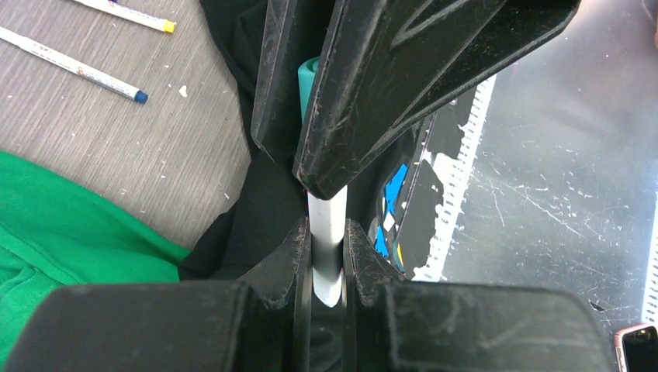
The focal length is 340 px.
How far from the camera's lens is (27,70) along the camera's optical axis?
0.274 metres

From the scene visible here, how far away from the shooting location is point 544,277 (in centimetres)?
42.0

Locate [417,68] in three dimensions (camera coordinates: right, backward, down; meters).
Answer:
(0.020, -0.076, -0.027)

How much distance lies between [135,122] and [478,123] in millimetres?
377

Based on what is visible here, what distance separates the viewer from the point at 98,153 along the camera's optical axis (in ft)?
0.931

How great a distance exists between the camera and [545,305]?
3.3 centimetres

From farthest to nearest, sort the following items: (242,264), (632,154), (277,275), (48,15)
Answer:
1. (632,154)
2. (48,15)
3. (242,264)
4. (277,275)

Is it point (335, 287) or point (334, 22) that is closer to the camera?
point (334, 22)

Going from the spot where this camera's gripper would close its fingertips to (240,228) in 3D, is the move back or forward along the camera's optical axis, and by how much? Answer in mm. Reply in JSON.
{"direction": "forward", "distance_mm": 101}

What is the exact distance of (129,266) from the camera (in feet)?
0.821

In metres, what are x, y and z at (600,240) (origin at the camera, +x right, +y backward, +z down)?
(0.376, -0.460, 0.073)

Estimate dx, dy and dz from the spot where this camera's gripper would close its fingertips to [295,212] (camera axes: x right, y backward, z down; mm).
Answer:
(-25, -127, 3)

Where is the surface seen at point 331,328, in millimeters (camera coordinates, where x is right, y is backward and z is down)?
(2, -256, 107)

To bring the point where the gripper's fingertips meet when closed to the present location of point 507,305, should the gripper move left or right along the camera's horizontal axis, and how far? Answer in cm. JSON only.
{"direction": "right", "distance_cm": 2.0}

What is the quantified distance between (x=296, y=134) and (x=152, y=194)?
0.252m

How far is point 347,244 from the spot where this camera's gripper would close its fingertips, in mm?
41

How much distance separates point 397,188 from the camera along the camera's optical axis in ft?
0.966

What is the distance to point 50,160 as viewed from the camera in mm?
272

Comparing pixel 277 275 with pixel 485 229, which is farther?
pixel 485 229

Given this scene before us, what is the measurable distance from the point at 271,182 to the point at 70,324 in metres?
0.243

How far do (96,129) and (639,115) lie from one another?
0.725m

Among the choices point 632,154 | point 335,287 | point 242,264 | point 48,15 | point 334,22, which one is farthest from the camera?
point 632,154

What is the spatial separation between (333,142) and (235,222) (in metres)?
0.202

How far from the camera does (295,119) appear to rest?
0.086 meters

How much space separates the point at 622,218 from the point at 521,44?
21.63 inches

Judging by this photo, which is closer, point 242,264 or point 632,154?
point 242,264

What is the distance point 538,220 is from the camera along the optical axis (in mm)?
427
